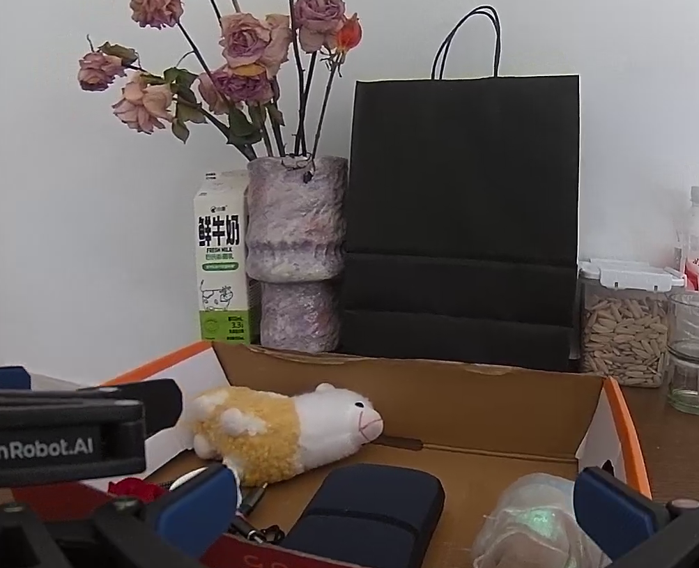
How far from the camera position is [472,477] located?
1.095ft

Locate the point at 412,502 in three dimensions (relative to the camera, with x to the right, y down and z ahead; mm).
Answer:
(33, 117, 261)

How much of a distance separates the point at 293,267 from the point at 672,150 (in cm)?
48.2

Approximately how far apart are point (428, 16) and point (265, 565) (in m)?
0.66

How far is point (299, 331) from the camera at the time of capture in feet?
2.09

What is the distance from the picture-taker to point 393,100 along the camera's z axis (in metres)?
0.56

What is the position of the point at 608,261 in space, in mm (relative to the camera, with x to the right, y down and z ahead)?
(297, -33, 548)

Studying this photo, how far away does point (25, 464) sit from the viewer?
106 mm

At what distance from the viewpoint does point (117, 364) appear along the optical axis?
0.92 m

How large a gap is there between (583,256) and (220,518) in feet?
1.90

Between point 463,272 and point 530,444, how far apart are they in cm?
22.9

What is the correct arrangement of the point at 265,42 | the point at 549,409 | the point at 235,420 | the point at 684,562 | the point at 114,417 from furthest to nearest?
the point at 265,42, the point at 549,409, the point at 235,420, the point at 114,417, the point at 684,562

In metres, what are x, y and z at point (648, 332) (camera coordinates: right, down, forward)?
(0.310, 0.045, 0.475)

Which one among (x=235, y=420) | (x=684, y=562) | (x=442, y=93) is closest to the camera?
(x=684, y=562)

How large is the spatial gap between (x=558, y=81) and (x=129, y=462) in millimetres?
506

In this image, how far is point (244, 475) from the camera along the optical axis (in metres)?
0.31

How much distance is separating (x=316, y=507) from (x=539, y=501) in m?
0.12

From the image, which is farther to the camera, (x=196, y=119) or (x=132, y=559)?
(x=196, y=119)

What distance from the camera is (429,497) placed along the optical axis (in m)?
0.27

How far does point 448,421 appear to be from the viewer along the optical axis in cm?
37.3

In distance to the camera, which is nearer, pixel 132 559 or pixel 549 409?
pixel 132 559

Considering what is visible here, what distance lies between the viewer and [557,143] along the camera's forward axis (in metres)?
0.48

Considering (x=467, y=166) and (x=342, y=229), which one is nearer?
(x=467, y=166)
